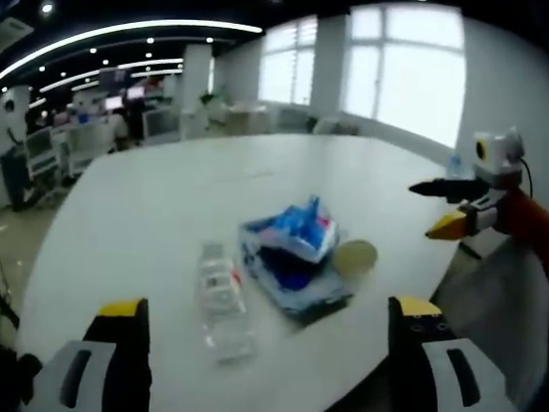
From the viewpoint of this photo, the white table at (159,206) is 17.5 in away.
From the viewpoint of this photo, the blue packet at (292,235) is 11.5 in away.
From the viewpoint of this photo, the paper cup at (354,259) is 11.7 in away.
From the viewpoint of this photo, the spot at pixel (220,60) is 200.8 in away.
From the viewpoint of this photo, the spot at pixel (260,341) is 8.2 in away.
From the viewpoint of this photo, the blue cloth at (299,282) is 11.4 in away.
